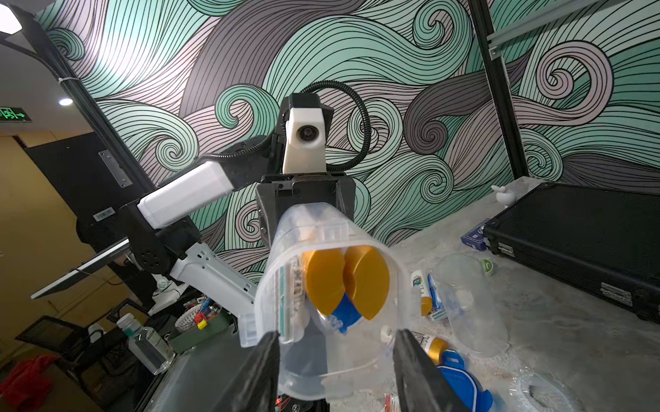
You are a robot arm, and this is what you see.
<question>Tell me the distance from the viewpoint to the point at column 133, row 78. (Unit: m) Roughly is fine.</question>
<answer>0.65 metres</answer>
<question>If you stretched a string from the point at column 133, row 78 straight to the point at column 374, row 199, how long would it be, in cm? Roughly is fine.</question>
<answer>74 centimetres</answer>
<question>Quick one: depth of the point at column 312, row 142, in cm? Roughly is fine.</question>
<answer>25 centimetres</answer>
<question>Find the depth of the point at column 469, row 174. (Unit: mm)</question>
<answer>795 millimetres</answer>
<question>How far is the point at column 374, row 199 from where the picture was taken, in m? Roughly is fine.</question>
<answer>0.79 metres</answer>
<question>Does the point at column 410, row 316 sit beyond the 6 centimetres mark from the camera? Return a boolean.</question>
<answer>True</answer>
